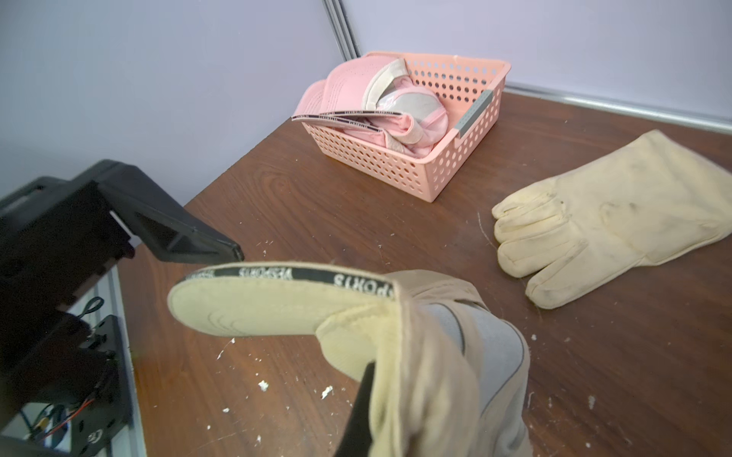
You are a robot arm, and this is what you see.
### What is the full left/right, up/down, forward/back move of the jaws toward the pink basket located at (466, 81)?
right 14.0 cm, then up 10.3 cm, then forward 41.4 cm

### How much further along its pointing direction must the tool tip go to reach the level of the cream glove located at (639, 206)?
~19.9 cm

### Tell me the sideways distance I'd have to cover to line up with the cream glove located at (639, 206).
right 28.1 cm

